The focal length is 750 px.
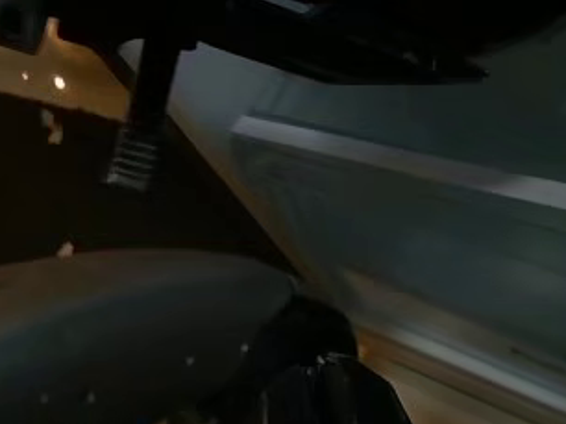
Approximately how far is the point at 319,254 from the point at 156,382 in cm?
30.9

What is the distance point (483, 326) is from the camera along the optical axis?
0.546m

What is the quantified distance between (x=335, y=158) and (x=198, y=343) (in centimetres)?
14.5

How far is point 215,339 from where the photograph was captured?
0.356 metres

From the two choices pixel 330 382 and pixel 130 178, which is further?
pixel 130 178

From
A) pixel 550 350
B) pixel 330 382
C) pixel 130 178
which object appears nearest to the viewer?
pixel 330 382

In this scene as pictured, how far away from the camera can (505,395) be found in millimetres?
636

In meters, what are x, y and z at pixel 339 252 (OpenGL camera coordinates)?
(0.043, -0.032, -0.582)

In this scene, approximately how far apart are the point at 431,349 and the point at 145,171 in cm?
49.0

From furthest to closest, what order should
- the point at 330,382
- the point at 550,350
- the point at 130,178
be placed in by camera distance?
the point at 550,350 > the point at 130,178 > the point at 330,382

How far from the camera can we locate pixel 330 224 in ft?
1.776

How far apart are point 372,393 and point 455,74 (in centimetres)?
13.0

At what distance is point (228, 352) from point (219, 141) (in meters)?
0.182

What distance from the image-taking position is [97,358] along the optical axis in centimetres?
29.2

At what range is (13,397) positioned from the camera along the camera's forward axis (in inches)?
10.21

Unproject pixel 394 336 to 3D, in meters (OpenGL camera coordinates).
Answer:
(0.100, -0.112, -0.670)

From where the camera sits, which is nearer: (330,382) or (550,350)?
(330,382)

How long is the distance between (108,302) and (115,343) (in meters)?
0.018

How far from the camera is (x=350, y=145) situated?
43.2cm

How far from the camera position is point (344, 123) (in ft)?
1.585

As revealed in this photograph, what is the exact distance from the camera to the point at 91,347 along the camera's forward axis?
0.957ft

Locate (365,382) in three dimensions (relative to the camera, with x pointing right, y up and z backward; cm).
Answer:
(1.0, -2.1, -9.4)

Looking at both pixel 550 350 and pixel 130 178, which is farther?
pixel 550 350
